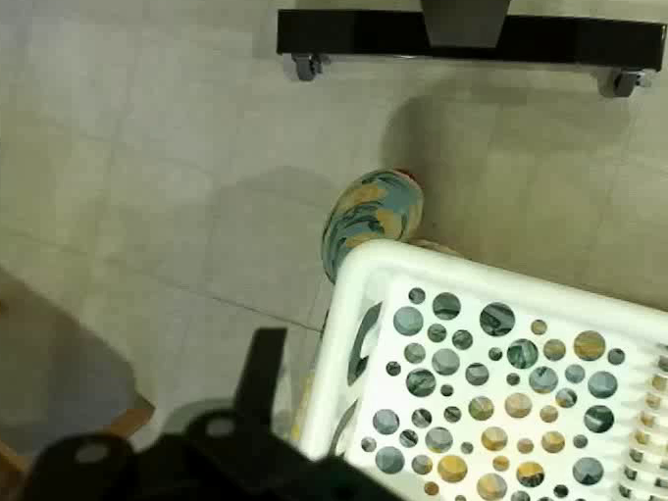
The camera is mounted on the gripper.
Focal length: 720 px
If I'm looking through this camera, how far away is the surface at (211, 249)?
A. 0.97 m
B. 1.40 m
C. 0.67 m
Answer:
B
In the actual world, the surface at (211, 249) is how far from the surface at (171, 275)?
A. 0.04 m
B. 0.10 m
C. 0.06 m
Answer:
B
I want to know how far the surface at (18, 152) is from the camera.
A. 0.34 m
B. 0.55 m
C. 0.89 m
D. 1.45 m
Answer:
D
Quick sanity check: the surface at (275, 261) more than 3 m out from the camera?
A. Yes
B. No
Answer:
B
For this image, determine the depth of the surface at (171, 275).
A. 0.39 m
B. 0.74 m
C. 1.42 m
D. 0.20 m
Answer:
C
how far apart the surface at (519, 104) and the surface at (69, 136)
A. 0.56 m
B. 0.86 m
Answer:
B
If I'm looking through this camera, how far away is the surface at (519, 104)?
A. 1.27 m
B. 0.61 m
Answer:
A
